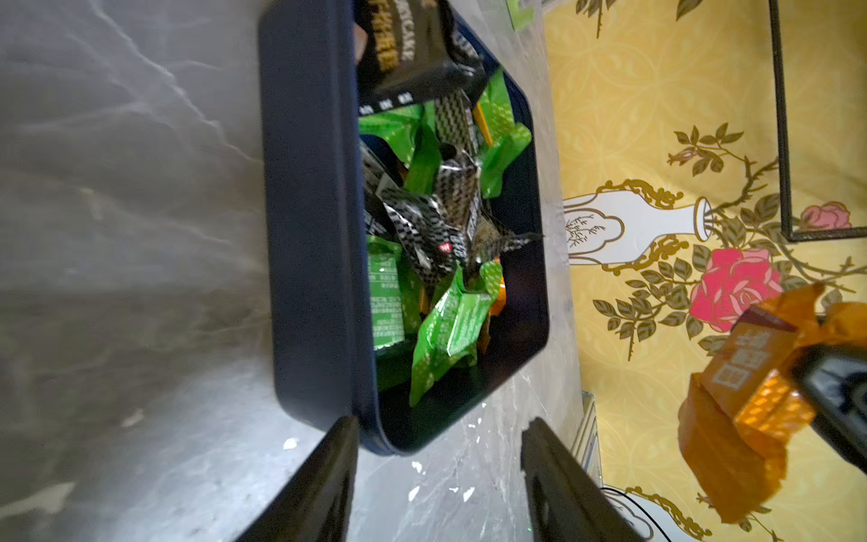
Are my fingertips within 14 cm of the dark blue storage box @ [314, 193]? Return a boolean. True
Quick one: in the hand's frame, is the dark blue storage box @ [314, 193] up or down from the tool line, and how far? Up: 6.0 cm
